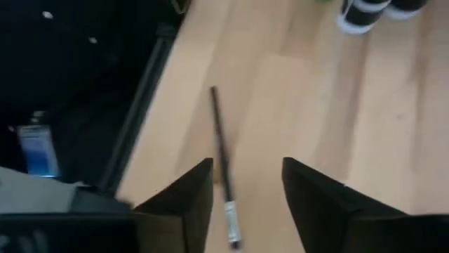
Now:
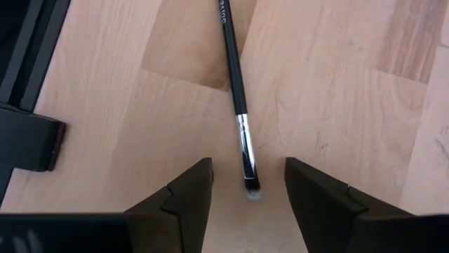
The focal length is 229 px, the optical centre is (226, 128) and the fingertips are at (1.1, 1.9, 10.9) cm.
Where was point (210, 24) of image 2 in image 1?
[213, 145]
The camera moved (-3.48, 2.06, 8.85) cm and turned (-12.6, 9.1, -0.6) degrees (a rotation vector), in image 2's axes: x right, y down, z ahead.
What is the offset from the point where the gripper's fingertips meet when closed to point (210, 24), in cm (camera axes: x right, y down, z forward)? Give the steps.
Same point in image 1: (213, 145)
Lens distortion: small
Without the rotation = (213, 145) rotated by (12.6, -9.1, 0.6) degrees = (176, 94)
Disparity in y = 94 − 24 = 70 px
Pixels from centre = 94 − 128 = -34 px
Depth = (focal length × move down − pixels from centre × move ahead) ÷ disparity = (229 × 2.06 − (-34) × 8.85) ÷ 70 = (471.74 − (-300.9)) ÷ 70 = 772.64 ÷ 70 = 11.0 cm
Right of the camera = (x − centre x) × depth ÷ focal length = (210 − 226) × 11.0 ÷ 229 = -0.8 cm
Down from the camera = (y − centre y) × depth ÷ focal length = (24 − 128) × 11.0 ÷ 229 = -5.0 cm
From the fingertips = (right, down, depth) − fingertips = (-0.8, -5.0, 11.0) − (1.1, 1.9, 10.9) = (-1.9, -6.9, 0.1) cm
Between the fingers? no
